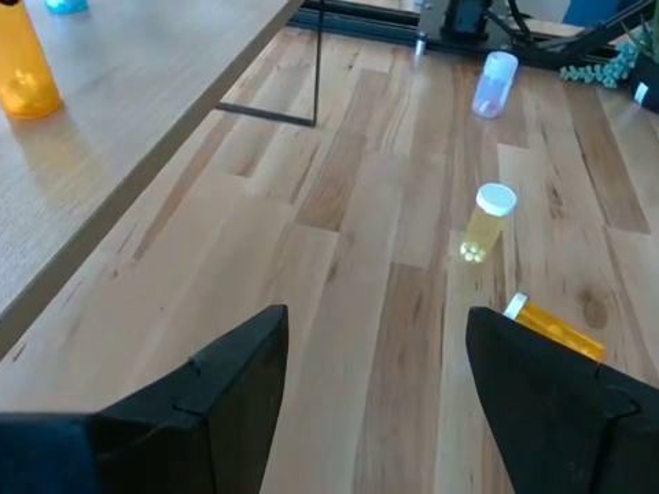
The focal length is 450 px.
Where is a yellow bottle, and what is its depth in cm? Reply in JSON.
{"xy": [8, 80], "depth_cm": 17.7}
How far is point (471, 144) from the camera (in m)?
0.461
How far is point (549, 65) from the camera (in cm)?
59.2
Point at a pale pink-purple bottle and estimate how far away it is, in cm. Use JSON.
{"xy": [500, 67], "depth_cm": 46.5}
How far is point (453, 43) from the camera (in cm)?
58.7
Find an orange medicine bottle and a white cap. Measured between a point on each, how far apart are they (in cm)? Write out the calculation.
Orange medicine bottle: at (533, 314), depth: about 29.7 cm
White cap: at (497, 198), depth: about 30.9 cm
Difference across the image: about 8.2 cm
Depth difference = 30.9 - 29.7 = 1.2 cm
Distance = sqrt(difference across the image^2 + depth difference^2) = sqrt(8.2^2 + 1.2^2) = 8.3 cm
